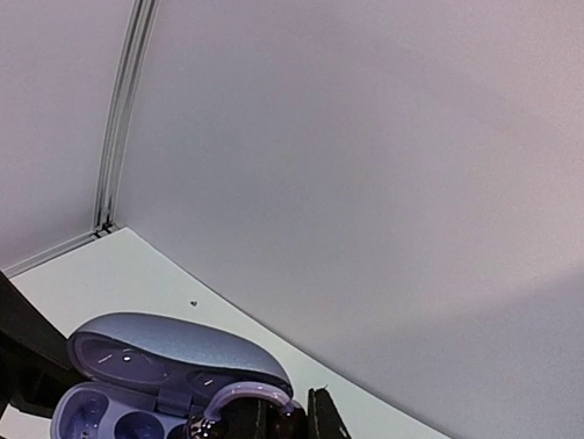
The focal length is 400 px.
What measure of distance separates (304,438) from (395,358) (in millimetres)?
569

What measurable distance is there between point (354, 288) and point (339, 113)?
26.2 centimetres

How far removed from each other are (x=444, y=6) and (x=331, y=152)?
0.253 meters

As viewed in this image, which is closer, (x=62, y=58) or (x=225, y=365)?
(x=225, y=365)

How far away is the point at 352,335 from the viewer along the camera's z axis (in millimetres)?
626

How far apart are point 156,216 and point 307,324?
1.151 ft

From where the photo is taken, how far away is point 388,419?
603 mm

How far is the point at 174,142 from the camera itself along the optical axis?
2.174 feet

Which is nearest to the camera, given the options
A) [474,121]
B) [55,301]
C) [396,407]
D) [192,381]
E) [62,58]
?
[192,381]

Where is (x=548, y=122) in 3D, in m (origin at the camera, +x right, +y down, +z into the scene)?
(0.317, -0.115, 0.408)

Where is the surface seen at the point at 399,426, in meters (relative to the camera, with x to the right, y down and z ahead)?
(0.184, 0.353, 0.596)

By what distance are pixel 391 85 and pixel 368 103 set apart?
40mm

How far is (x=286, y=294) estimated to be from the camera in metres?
0.657

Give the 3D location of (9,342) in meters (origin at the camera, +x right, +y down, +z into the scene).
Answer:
(-0.085, 0.039, 0.096)

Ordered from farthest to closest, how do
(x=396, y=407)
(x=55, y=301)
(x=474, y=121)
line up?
(x=396, y=407) → (x=55, y=301) → (x=474, y=121)

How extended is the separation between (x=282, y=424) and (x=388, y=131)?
466 mm

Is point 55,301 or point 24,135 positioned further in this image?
point 55,301

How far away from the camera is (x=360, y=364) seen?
0.637 metres

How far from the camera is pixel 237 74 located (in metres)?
0.572

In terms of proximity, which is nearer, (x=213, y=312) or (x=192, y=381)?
(x=192, y=381)

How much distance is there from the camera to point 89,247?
691 millimetres

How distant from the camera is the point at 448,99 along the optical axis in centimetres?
45.7

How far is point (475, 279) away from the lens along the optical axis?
50.9 centimetres
